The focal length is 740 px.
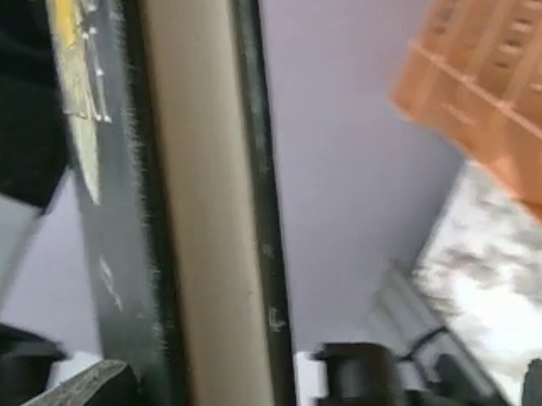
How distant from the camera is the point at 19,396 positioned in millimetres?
520

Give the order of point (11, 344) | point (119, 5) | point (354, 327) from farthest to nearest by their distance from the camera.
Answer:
point (354, 327), point (11, 344), point (119, 5)

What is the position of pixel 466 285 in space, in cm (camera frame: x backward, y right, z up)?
(-67.9, 18.5, -7.7)

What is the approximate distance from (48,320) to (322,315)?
11.85 inches

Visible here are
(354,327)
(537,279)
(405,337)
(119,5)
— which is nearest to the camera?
(119,5)

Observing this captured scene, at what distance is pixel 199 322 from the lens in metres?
0.11

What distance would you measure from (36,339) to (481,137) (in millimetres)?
395

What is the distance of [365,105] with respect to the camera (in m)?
0.78

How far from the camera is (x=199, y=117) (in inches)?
4.23

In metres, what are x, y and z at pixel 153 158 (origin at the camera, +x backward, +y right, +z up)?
(-0.108, -0.016, 0.006)

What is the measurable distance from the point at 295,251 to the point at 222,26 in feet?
2.38

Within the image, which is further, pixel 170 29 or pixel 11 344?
pixel 11 344

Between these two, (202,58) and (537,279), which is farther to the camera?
(537,279)

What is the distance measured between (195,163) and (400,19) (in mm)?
693

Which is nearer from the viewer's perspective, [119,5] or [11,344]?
[119,5]

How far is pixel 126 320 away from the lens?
138mm

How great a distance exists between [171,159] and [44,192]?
29.8 cm

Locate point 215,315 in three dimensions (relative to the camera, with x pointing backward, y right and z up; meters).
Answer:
(-0.111, -0.008, -0.017)

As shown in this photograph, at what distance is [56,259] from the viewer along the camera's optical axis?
785mm

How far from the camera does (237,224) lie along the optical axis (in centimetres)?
11.0

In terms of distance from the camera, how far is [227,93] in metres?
0.11

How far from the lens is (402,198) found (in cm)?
82.3

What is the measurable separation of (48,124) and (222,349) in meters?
0.28
